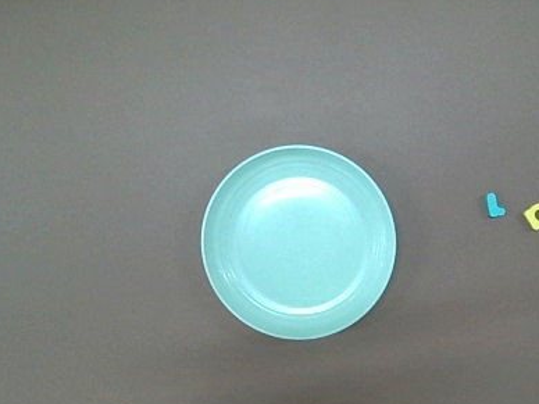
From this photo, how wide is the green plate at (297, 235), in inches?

7.7 inches.

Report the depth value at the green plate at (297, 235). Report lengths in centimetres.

56.2 centimetres.

